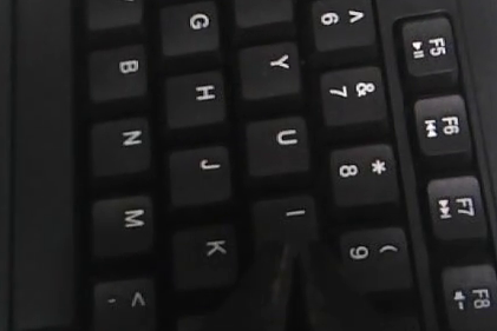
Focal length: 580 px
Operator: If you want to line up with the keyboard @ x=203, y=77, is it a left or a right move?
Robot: Left.
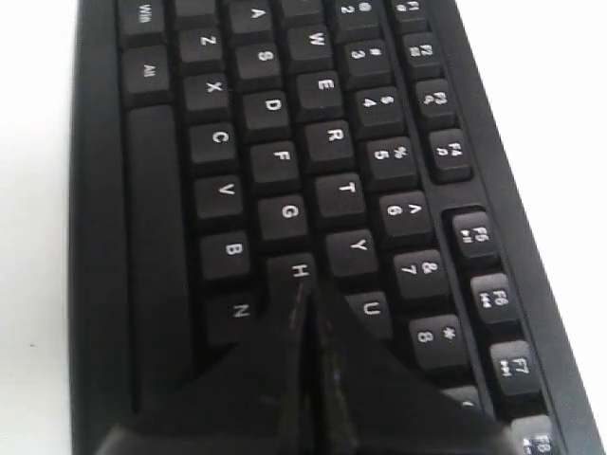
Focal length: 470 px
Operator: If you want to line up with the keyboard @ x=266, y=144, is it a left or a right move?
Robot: Left.
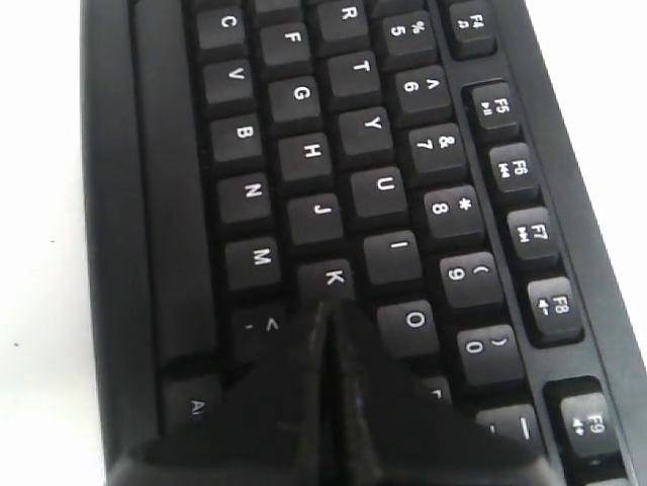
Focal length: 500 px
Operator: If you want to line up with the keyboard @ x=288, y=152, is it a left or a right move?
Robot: Left.
